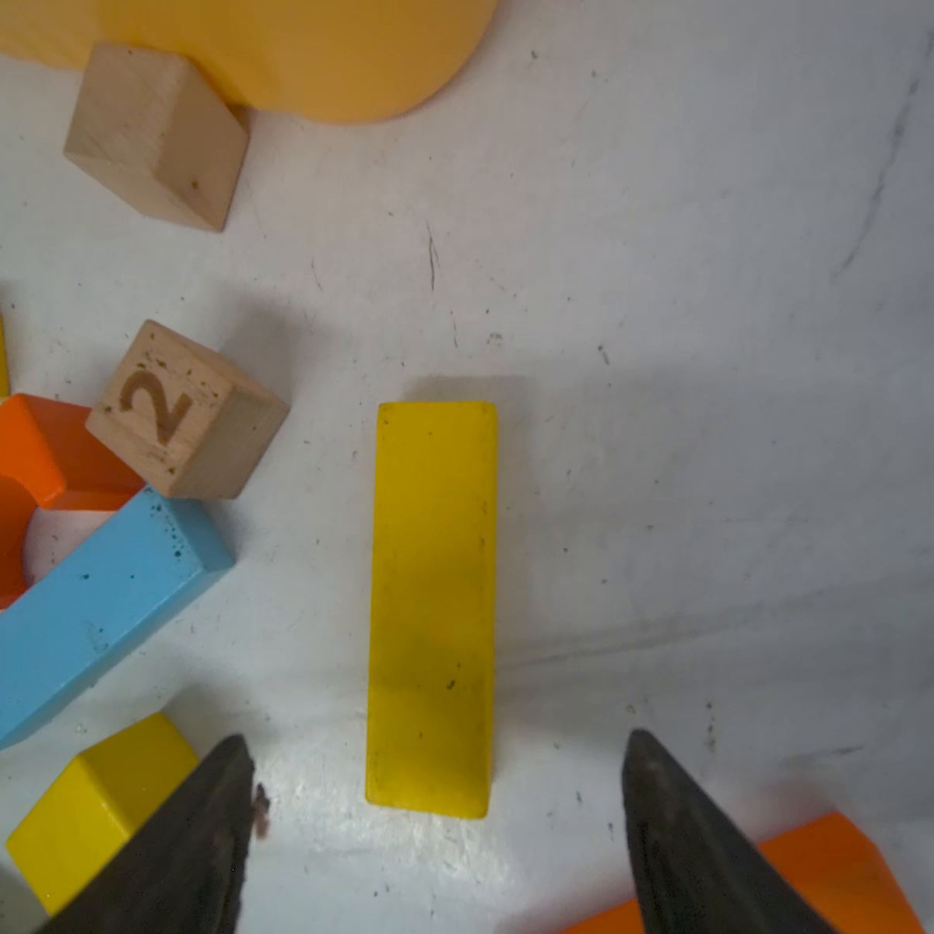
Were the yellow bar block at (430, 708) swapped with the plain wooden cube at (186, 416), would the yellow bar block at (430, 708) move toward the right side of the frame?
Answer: no
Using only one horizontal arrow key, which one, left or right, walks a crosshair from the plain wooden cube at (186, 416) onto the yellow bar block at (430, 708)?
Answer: right
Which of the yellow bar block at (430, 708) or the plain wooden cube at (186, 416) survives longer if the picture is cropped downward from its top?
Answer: the yellow bar block
